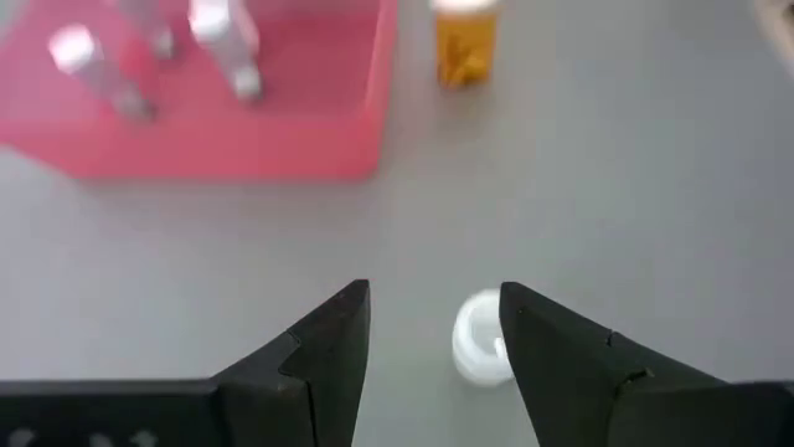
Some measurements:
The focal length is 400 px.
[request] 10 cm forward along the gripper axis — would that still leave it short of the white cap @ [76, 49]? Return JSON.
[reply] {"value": true}
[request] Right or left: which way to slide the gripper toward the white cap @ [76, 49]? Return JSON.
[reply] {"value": "left"}
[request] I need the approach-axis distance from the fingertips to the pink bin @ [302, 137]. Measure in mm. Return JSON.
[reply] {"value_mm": 122}
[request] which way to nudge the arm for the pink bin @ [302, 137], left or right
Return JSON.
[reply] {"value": "left"}
